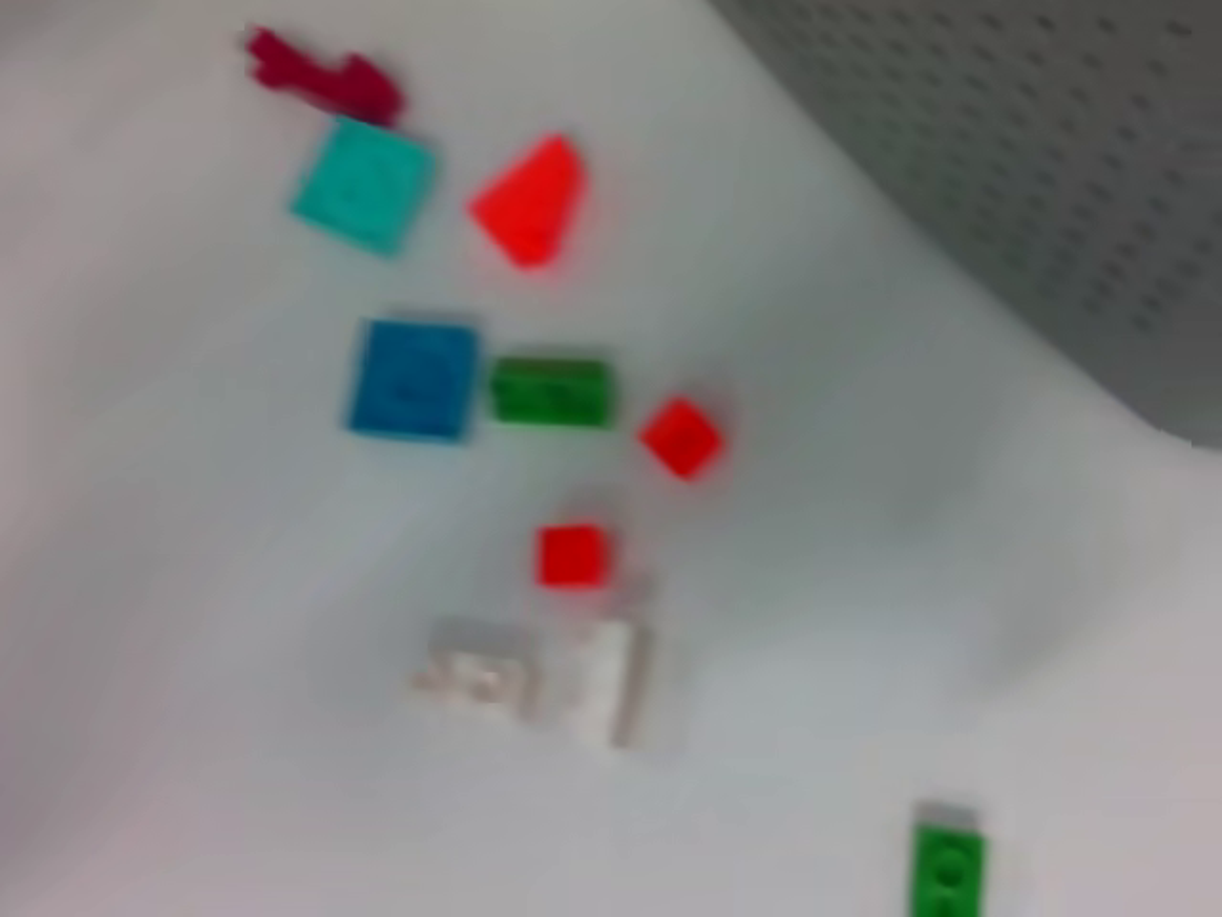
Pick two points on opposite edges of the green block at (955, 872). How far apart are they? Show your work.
Actual size ≈ 1.5 cm
Edges: (914, 870), (983, 875)
Apparent size = √((983 - 914)² + (875 - 870)²) = 69 px
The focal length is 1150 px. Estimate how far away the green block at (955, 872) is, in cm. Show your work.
Distance = focal length × actual size / apparent size = 1150 × 1.5 / 69 = 25.0 cm
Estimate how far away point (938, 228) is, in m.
0.284
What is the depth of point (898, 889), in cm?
27.0
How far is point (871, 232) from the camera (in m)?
0.306
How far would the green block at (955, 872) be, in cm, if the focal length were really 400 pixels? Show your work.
Distance = focal length × actual size / apparent size = 400 × 1.5 / 69 = 8.7 cm
